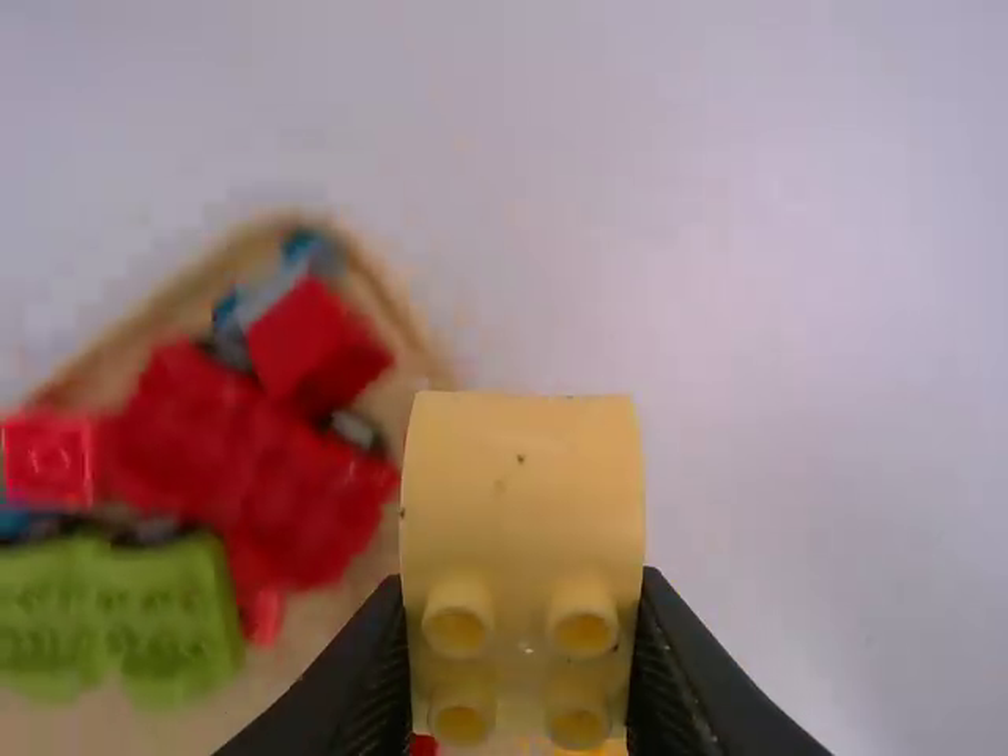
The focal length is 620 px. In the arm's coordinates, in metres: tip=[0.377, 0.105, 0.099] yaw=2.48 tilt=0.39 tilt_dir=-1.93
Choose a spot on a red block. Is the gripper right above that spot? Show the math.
Red block: pixel (317, 355)
Going straight down, the gripper lands at: (520, 607)
Error right in the picture ≈ -0.075 m
Error up in the picture ≈ 0.036 m
Picture right, in the arm's axes = (cos(yaw), sin(yaw)) = (cos(2.48), sin(2.48)) = (-0.789, 0.614)
Picture up, in the arm's axes = (-sin(yaw), cos(yaw)) = (-0.614, -0.789)
Move = error right × picture right + error up × picture up = -0.075 × (-0.789, 0.614) + 0.036 × (-0.614, -0.789) = (0.037, -0.074) m
Goal = tip + move = (0.377, 0.105) + (0.037, -0.074) = (0.414, 0.031) m
Distance to move = √(0.037² + (-0.074)²) = 0.083 m
Lined up (within 0.02 m)? 0.083 ≥ 0.02, so no
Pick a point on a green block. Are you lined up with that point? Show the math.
Green block: pixel (166, 610)
Going straight down, the gripper lands at: (520, 607)
Error right in the picture ≈ -0.131 m
Error up in the picture ≈ -0.050 m
Picture right, in the arm's axes = (cos(yaw), sin(yaw)) = (cos(2.48), sin(2.48)) = (-0.789, 0.614)
Picture up, in the arm's axes = (-sin(yaw), cos(yaw)) = (-0.614, -0.789)
Move = error right × picture right + error up × picture up = -0.131 × (-0.789, 0.614) + (-0.050) × (-0.614, -0.789) = (0.134, -0.041) m
Goal = tip + move = (0.377, 0.105) + (0.134, -0.041) = (0.511, 0.064) m
Distance to move = √(0.134² + (-0.041)²) = 0.140 m
Lined up (within 0.02 m)? 0.140 ≥ 0.02, so no
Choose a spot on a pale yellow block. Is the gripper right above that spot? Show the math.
Pale yellow block: pixel (523, 520)
Going straight down, the gripper lands at: (520, 607)
Error right in the picture ≈ 0.002 m
Error up in the picture ≈ 0.018 m
Picture right, in the arm's axes = (cos(yaw), sin(yaw)) = (cos(2.48), sin(2.48)) = (-0.789, 0.614)
Picture up, in the arm's axes = (-sin(yaw), cos(yaw)) = (-0.614, -0.789)
Move = error right × picture right + error up × picture up = 0.002 × (-0.789, 0.614) + 0.018 × (-0.614, -0.789) = (-0.013, -0.013) m
Goal = tip + move = (0.377, 0.105) + (-0.013, -0.013) = (0.364, 0.092) m
Distance to move = √((-0.013)² + (-0.013)²) = 0.018 m
Lined up (within 0.02 m)? 0.018 < 0.02, so yes
